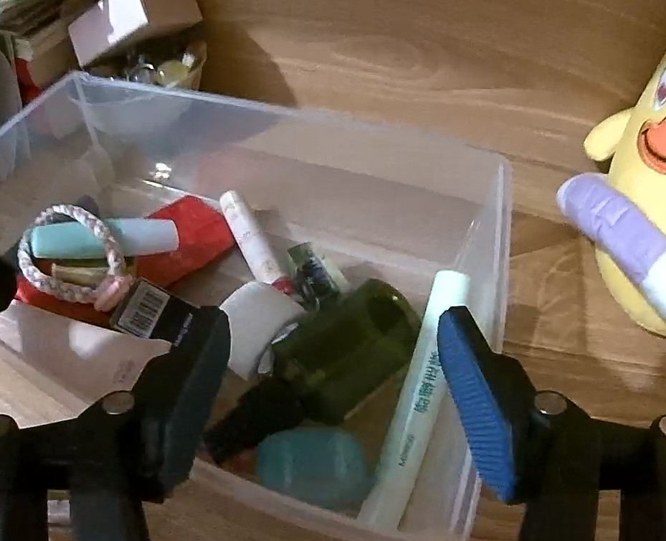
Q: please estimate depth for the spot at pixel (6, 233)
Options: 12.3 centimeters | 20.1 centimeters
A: 20.1 centimeters
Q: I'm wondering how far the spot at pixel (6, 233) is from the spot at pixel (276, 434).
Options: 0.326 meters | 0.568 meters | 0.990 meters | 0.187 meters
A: 0.187 meters
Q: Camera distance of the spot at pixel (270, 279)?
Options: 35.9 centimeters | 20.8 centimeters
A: 20.8 centimeters
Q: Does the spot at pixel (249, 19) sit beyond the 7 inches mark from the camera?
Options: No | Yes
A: Yes
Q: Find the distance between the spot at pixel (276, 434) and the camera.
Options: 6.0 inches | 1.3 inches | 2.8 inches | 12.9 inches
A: 6.0 inches
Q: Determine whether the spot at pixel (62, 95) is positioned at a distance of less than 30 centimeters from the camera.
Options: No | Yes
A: Yes
